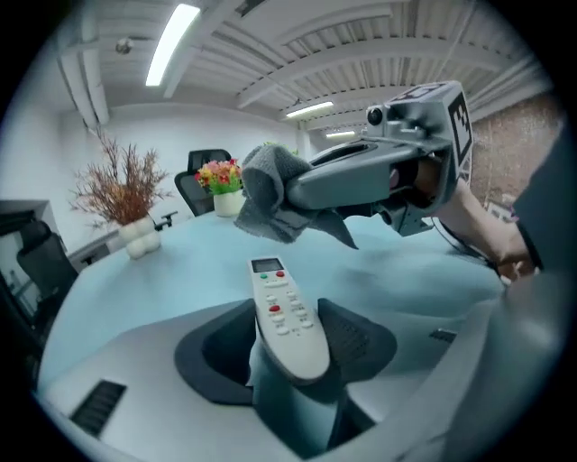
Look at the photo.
(1) From where this photo was taken, how far away is the surface at (196, 201)? Answer in centimeters.
Solution: Close to 82.4cm.
(2) If I drew a straight line from the surface at (280, 106) to the surface at (332, 276), how long would it be? Answer in centimeters.
Solution: ~547.3cm
(3) quick q: the surface at (398, 260) under 10cm from the cam? (yes/no)
Solution: No
(4) how much deeper in the frame is the surface at (285, 115) than the surface at (332, 276)
Answer in centimeters.
Solution: Something like 374.6cm.
(5) From the surface at (285, 115), how far is the surface at (188, 258)? Answer in centimeters.
Solution: It comes to 541.8cm.
